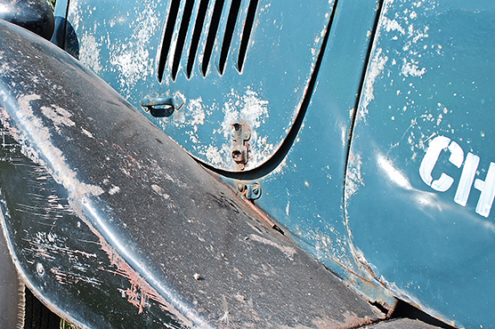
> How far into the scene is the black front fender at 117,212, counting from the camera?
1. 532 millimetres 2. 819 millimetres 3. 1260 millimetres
3
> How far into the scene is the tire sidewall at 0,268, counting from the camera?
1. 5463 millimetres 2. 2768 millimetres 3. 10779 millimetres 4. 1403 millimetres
4
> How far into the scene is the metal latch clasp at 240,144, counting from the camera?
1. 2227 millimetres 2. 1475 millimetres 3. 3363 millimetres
2
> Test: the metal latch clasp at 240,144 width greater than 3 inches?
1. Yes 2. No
2
